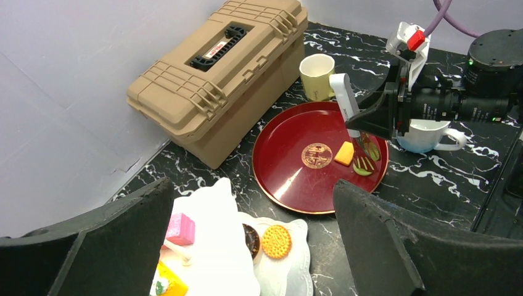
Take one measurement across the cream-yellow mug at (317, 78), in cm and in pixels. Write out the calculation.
Real size ~ 11.5 cm
Opposite edges: (317, 53), (317, 101)
Size in the image = 101 - 53 = 48 px
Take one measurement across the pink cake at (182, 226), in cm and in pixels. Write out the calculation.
Real size ~ 3.3 cm
Opposite edges: (178, 244), (186, 215)
Size in the image = sqrt((186 - 178)**2 + (244 - 215)**2) = 30 px
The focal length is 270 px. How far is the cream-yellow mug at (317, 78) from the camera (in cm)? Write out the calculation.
Depth = focal length * real size / size in the image = 270 * 11.5 / 48 = 64.7 cm
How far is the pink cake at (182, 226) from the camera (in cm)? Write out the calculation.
Depth = focal length * real size / size in the image = 270 * 3.3 / 30 = 29.7 cm
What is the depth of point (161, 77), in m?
0.591
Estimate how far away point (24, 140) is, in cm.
55.1
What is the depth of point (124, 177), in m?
0.743
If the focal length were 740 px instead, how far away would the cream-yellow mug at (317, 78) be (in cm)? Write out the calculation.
Depth = focal length * real size / size in the image = 740 * 11.5 / 48 = 177.3 cm
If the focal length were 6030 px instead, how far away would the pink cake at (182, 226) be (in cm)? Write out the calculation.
Depth = focal length * real size / size in the image = 6030 * 3.3 / 30 = 663.3 cm
